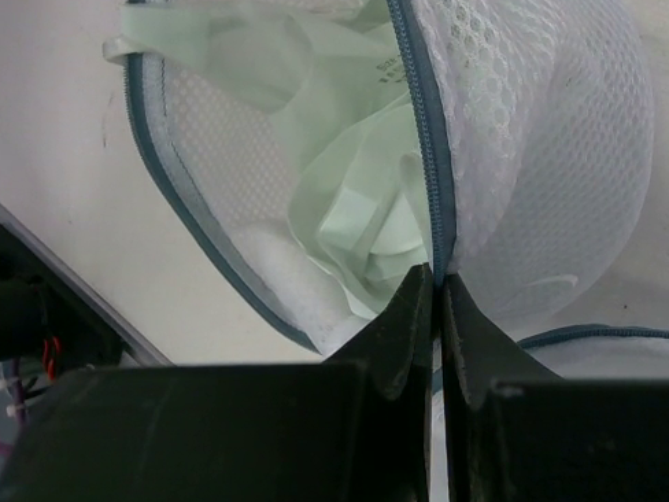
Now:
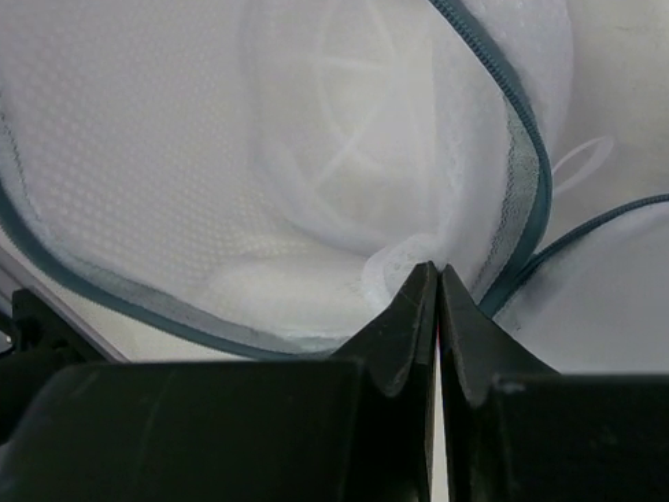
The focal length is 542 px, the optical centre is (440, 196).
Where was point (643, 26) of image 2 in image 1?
[655, 36]
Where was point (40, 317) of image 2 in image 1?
[14, 253]
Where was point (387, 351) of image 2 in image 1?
on the gripper
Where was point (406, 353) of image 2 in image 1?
on the gripper
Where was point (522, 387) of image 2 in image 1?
on the gripper
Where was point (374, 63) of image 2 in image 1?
hidden
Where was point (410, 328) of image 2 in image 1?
on the gripper
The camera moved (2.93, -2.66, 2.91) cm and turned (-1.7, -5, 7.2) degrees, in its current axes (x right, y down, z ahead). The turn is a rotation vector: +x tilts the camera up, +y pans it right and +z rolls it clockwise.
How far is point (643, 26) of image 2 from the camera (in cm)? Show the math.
Same point in image 1: (655, 36)
Lens distortion: small
Without the rotation = (655, 36) rotated by (1.7, 5, -7.2) degrees = (690, -18)
Disparity in x = 690 - 643 = 47 px
Pixels from centre = 690 - 440 = 250 px
Depth = (focal length * move right - pixels from centre * move ahead) / disparity = (542 * 2.93 - 250 * 2.91) / 47 = (1588.06 - 727.5) / 47 = 860.56 / 47 = 18.3 cm
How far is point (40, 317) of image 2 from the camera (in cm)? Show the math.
Same point in image 1: (14, 253)
Lens distortion: too large to triangulate
Depth by eye ~ 46.1 cm
